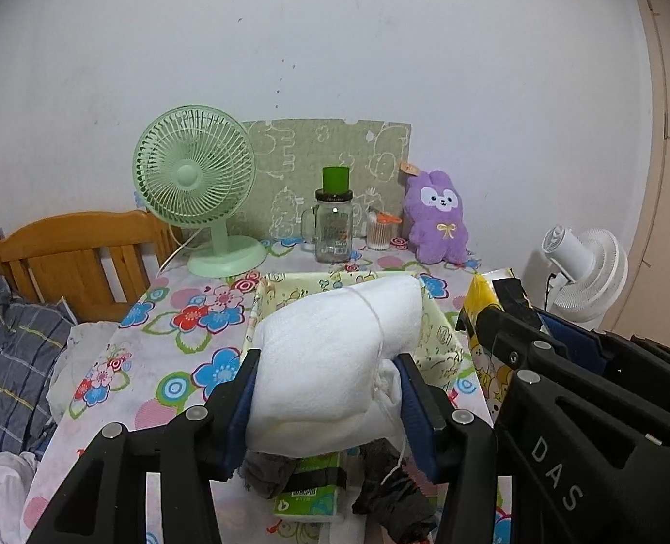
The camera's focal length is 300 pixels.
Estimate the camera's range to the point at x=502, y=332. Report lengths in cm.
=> 11.0 cm
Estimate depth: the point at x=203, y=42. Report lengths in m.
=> 0.469 m
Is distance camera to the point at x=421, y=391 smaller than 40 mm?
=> no
